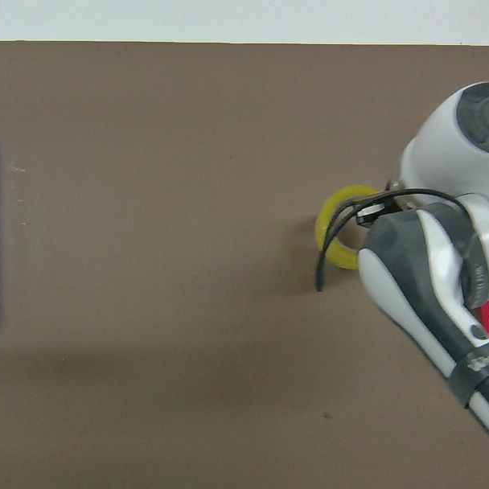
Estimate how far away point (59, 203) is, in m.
0.875
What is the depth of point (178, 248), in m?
0.864
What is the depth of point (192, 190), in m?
0.876
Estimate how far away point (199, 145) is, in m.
0.881
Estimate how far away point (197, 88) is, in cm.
88.9
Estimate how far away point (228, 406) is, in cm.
84.1
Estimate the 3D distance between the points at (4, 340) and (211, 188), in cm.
39.6
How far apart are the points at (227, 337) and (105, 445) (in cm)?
24.5
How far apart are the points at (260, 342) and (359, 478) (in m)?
0.249
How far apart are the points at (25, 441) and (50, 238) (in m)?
0.312
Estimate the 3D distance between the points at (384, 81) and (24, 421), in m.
0.777
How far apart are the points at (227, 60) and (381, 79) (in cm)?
25.1
